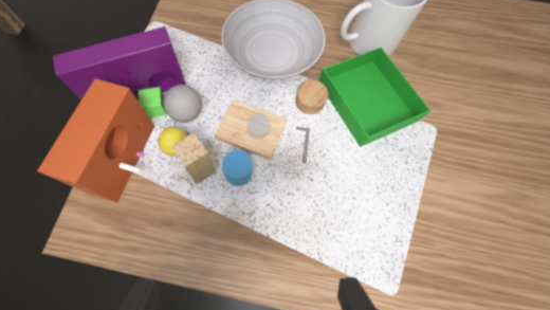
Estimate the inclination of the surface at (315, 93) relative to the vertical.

90 deg

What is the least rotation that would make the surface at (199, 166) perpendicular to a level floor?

0 deg

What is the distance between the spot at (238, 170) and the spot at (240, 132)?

7.4 cm

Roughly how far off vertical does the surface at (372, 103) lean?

90 deg

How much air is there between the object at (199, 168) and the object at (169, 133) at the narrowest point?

1.4 cm

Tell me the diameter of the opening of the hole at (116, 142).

4.5 cm

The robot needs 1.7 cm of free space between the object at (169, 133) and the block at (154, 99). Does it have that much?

Yes

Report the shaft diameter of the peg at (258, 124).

3.5 cm

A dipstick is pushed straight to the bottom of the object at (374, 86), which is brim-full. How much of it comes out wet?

3.2 cm

